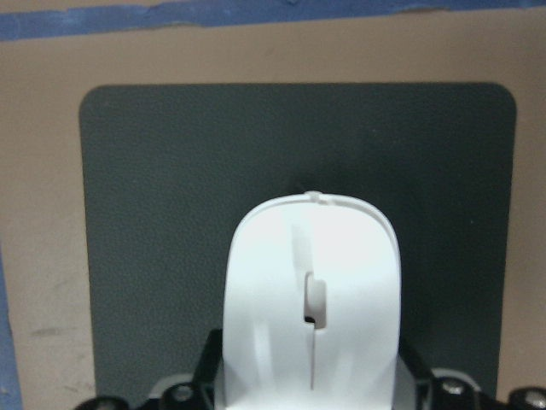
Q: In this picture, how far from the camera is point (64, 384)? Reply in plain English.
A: Somewhere near 6.5 in.
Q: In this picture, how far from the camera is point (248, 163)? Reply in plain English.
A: Somewhere near 6.0 in.
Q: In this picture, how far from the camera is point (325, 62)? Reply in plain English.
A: Somewhere near 5.8 in.
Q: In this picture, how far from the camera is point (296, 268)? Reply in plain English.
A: Somewhere near 5.1 in.
